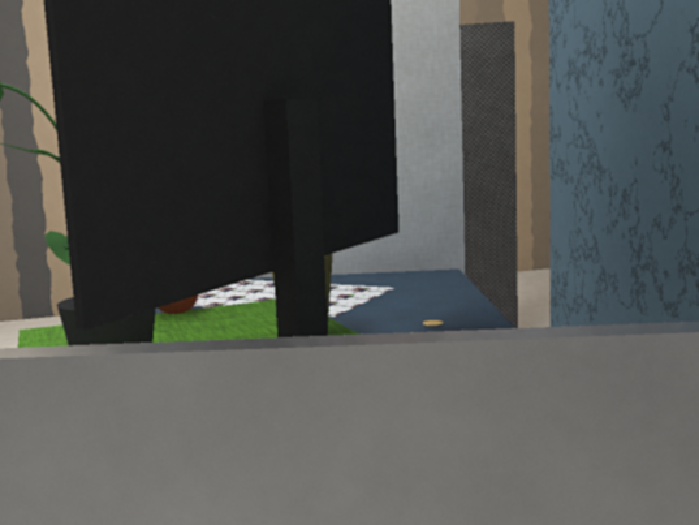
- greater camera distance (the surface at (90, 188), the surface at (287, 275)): The surface at (287, 275)
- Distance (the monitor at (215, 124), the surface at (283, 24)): 0.150 meters
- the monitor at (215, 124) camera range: 0.650 meters
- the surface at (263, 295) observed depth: 1.242 meters
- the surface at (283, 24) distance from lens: 0.738 meters
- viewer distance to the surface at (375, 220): 0.931 meters
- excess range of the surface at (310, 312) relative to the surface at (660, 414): 0.376 meters
